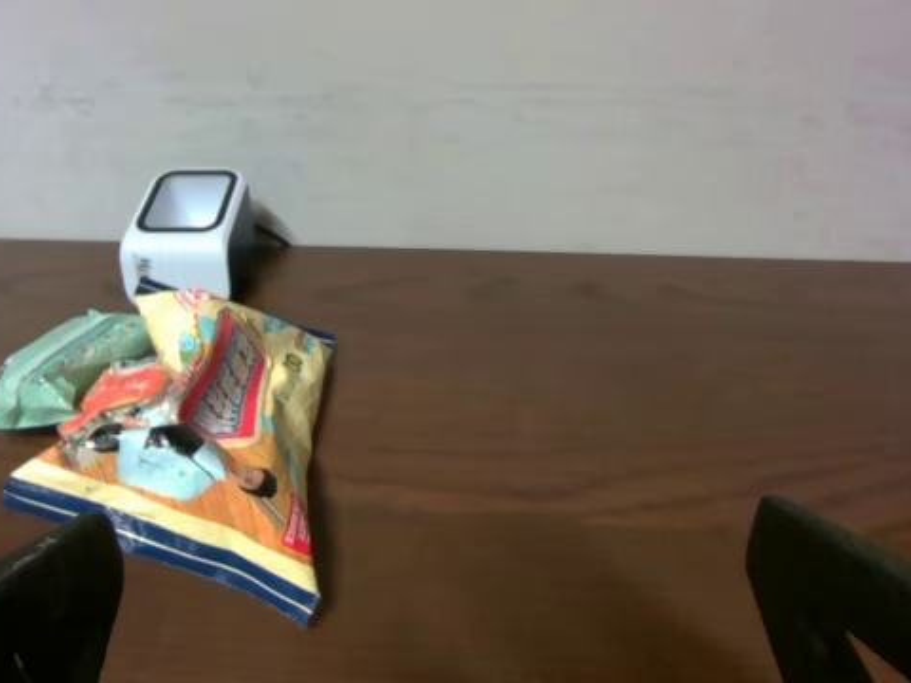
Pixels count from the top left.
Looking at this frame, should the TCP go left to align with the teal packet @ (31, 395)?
Yep
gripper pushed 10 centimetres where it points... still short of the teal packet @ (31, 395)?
Yep
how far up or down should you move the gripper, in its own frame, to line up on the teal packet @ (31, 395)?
10.3 centimetres down
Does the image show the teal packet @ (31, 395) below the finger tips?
Nope
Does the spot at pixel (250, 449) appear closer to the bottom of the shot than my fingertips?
Nope
